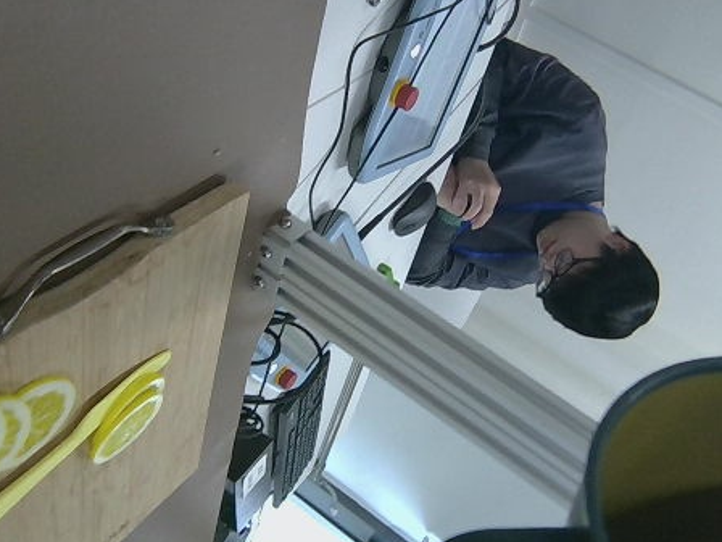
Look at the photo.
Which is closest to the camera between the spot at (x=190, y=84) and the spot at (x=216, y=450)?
The spot at (x=190, y=84) is in front.
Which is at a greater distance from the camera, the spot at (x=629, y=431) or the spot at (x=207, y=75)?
That would be the spot at (x=207, y=75).
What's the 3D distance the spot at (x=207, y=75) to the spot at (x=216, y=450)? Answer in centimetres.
~45.9 cm
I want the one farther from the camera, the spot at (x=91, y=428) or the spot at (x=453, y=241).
That would be the spot at (x=453, y=241).
